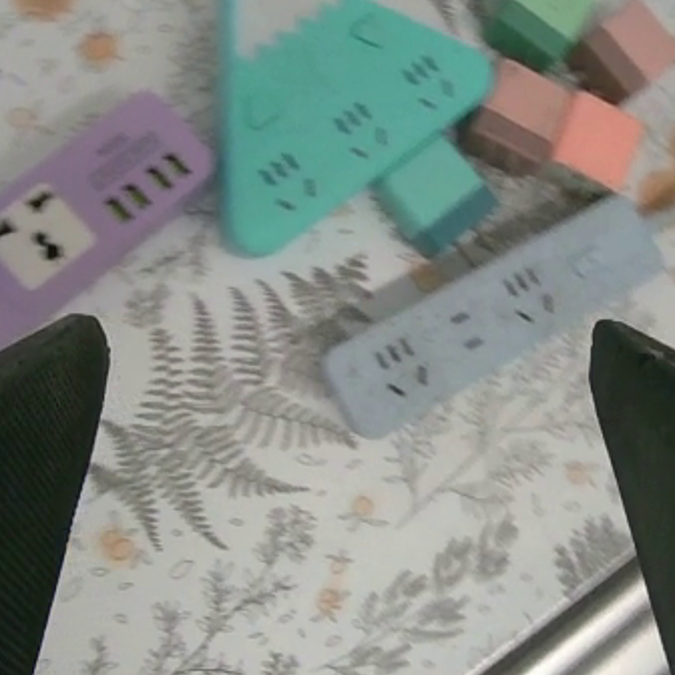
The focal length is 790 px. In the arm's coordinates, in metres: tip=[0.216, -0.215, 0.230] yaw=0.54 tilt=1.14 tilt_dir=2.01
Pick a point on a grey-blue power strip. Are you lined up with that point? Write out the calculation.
Grey-blue power strip: pixel (497, 314)
Going straight down, the gripper lands at: (243, 398)
Gap right in the picture ≈ 0.112 m
Gap up in the picture ≈ 0.037 m
Picture right, in the arm's axes = (cos(yaw), sin(yaw)) = (cos(0.54), sin(0.54)) = (0.858, 0.514)
Picture up, in the arm's axes = (-sin(yaw), cos(yaw)) = (-0.514, 0.858)
Move = gap right * picture right + gap up * picture up = 0.112 * (0.858, 0.514) + 0.037 * (-0.514, 0.858) = (0.077, 0.089) m
New position = tip + move = (0.216, -0.215) + (0.077, 0.089) = (0.293, -0.126) m
Length of the move = sqrt(0.077^2 + 0.089^2) = 0.118 m
Lined up (within 0.02 m)? 0.118 >= 0.02, so no
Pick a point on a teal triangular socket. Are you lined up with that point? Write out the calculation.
Teal triangular socket: pixel (316, 101)
Going straight down, the gripper lands at: (243, 398)
Gap right in the picture ≈ 0.024 m
Gap up in the picture ≈ 0.128 m
Picture right, in the arm's axes = (cos(yaw), sin(yaw)) = (cos(0.54), sin(0.54)) = (0.858, 0.514)
Picture up, in the arm's axes = (-sin(yaw), cos(yaw)) = (-0.514, 0.858)
Move = gap right * picture right + gap up * picture up = 0.024 * (0.858, 0.514) + 0.128 * (-0.514, 0.858) = (-0.045, 0.122) m
New position = tip + move = (0.216, -0.215) + (-0.045, 0.122) = (0.171, -0.093) m
Length of the move = sqrt((-0.045)^2 + 0.122^2) = 0.130 m
Lined up (within 0.02 m)? 0.130 >= 0.02, so no
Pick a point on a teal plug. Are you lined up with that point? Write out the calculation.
Teal plug: pixel (436, 199)
Going straight down, the gripper lands at: (243, 398)
Gap right in the picture ≈ 0.084 m
Gap up in the picture ≈ 0.090 m
Picture right, in the arm's axes = (cos(yaw), sin(yaw)) = (cos(0.54), sin(0.54)) = (0.858, 0.514)
Picture up, in the arm's axes = (-sin(yaw), cos(yaw)) = (-0.514, 0.858)
Move = gap right * picture right + gap up * picture up = 0.084 * (0.858, 0.514) + 0.090 * (-0.514, 0.858) = (0.026, 0.120) m
New position = tip + move = (0.216, -0.215) + (0.026, 0.120) = (0.242, -0.095) m
Length of the move = sqrt(0.026^2 + 0.120^2) = 0.123 m
Lined up (within 0.02 m)? 0.123 >= 0.02, so no
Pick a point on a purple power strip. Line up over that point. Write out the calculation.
Purple power strip: pixel (23, 244)
Going straight down, the gripper lands at: (243, 398)
Gap right in the picture ≈ -0.096 m
Gap up in the picture ≈ 0.058 m
Picture right, in the arm's axes = (cos(yaw), sin(yaw)) = (cos(0.54), sin(0.54)) = (0.858, 0.514)
Picture up, in the arm's axes = (-sin(yaw), cos(yaw)) = (-0.514, 0.858)
Move = gap right * picture right + gap up * picture up = -0.096 * (0.858, 0.514) + 0.058 * (-0.514, 0.858) = (-0.112, 0.000) m
New position = tip + move = (0.216, -0.215) + (-0.112, 0.000) = (0.104, -0.215) m
Length of the move = sqrt((-0.112)^2 + 0.000^2) = 0.112 m
Lined up already (within 0.02 m)? 0.112 >= 0.02, so no
